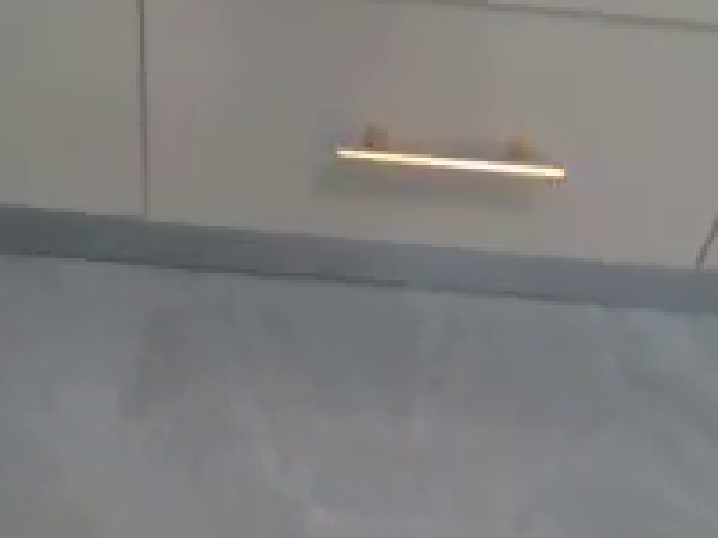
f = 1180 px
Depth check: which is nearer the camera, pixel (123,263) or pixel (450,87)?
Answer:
Pixel (450,87).
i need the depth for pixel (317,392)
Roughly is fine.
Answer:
84 centimeters.
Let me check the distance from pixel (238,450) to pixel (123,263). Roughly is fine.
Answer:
19 centimeters.
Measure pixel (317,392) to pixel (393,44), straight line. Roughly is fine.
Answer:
28 centimeters.
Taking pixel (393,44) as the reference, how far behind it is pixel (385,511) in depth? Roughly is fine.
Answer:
10 centimeters.
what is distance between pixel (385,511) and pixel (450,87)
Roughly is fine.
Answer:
28 centimeters.
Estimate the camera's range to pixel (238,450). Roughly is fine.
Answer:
81 centimeters.
